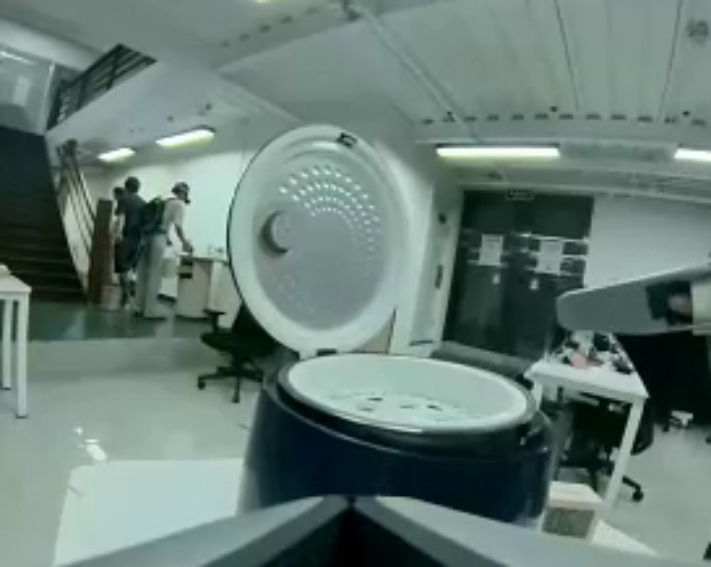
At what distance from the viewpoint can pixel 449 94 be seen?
134.71 inches

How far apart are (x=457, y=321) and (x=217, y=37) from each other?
4.557m

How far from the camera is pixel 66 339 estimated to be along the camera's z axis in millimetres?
2571

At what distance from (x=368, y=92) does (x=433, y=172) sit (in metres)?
1.478

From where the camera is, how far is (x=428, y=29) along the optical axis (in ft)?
8.159

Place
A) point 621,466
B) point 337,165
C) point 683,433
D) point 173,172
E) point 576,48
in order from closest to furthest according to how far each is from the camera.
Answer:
point 337,165
point 621,466
point 576,48
point 683,433
point 173,172

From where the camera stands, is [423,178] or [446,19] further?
[423,178]

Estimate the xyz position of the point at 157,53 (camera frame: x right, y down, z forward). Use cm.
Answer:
(-156.2, -186.8, 271.3)

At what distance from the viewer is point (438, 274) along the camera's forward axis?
17.518 ft

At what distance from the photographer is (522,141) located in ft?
11.784

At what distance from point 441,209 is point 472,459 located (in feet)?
16.621

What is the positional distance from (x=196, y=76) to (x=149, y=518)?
145.79 inches

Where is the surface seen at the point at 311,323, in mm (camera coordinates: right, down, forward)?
(-51, 47, 452)

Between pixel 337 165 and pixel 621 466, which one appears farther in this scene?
pixel 621 466

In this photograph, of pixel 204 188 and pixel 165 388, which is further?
pixel 204 188

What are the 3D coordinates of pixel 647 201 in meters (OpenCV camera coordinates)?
(3.609, -1.052, 4.240)

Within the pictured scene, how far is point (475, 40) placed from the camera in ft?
8.276

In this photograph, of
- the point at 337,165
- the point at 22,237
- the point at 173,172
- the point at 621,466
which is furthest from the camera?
the point at 173,172

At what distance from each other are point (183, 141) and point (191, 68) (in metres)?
1.819

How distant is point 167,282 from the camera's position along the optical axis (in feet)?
14.638

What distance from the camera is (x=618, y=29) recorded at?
6.615ft

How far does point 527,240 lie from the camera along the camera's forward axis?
505.9 cm

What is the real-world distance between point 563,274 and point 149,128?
586.7cm
